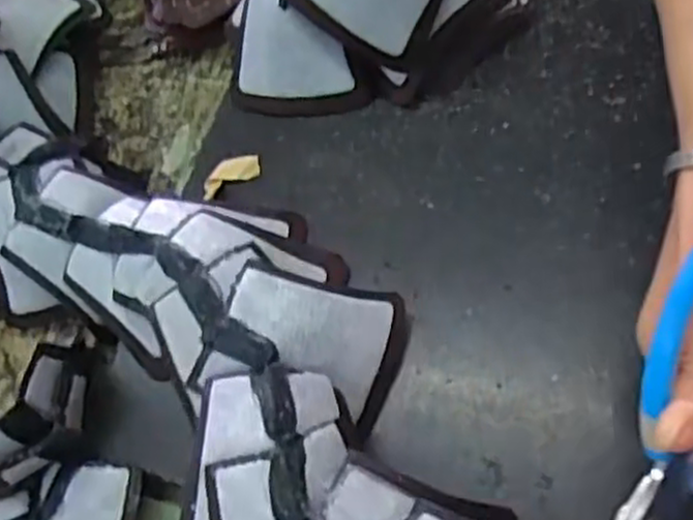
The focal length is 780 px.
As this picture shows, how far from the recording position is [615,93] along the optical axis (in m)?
0.380

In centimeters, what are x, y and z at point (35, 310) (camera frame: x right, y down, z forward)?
(-15.7, 2.4, 41.8)

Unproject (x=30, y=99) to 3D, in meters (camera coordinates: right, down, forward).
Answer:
(-0.172, -0.089, 0.433)

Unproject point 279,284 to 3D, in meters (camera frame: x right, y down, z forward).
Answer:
(-0.026, 0.009, 0.318)

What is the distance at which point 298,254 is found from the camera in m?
0.358

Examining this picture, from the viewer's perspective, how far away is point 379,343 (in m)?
0.331

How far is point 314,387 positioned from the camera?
0.309m

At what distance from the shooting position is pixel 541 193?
0.366 m

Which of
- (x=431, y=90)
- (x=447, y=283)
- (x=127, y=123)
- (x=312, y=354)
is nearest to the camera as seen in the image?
(x=312, y=354)

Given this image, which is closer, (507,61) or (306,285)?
(306,285)

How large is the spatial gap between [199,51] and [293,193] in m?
0.145

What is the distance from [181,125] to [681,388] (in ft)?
1.081

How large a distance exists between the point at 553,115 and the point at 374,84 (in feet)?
0.308

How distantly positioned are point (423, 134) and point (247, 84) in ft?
0.334

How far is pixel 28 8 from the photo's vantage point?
45.3 cm

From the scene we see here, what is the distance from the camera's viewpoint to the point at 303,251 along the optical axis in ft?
1.181

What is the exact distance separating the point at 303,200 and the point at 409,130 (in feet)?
0.212

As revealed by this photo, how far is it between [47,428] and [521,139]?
249 mm

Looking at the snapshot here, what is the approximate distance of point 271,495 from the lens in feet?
0.932

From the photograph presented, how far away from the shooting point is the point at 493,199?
37.0 centimetres

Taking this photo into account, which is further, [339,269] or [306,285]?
[339,269]

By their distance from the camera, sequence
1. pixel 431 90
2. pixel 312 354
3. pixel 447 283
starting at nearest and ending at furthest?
pixel 312 354
pixel 447 283
pixel 431 90

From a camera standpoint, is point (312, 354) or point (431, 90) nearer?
point (312, 354)
